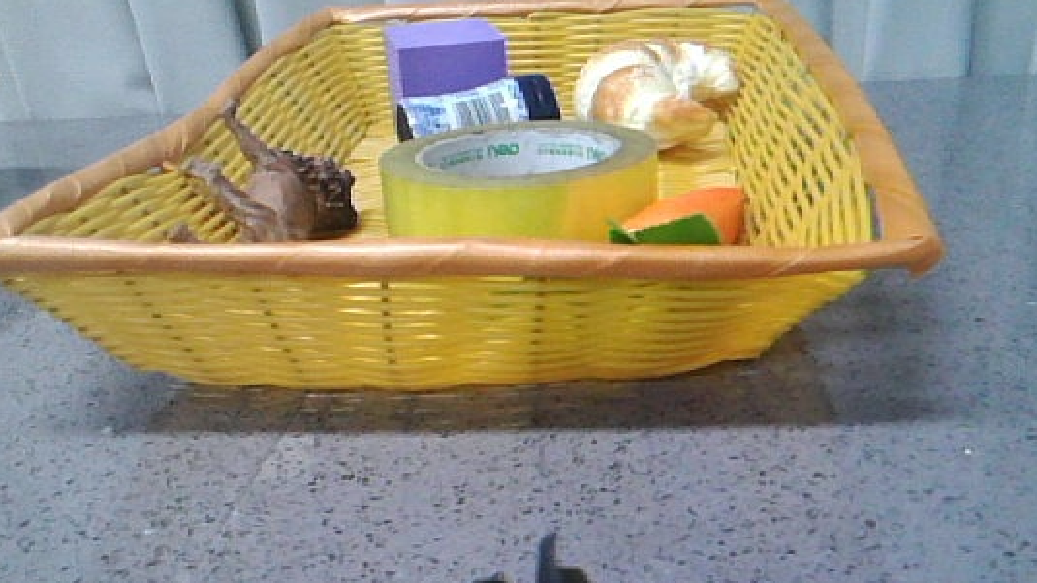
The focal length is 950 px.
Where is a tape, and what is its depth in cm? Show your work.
Position in the image: (547, 179)
Edge pixels: (382, 181), (656, 181)
Apparent size = 656 - 382 = 274 px
Actual size ~ 10.3 cm
Distance from the camera = focal length * actual size / apparent size = 950 * 10.3 / 274 = 35.7 cm
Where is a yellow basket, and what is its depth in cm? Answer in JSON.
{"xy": [371, 308], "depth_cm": 29.3}
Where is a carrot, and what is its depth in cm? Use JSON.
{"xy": [723, 202], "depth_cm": 39.5}
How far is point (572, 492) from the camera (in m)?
0.27
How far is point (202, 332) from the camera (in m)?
0.31
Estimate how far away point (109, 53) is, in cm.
75.5
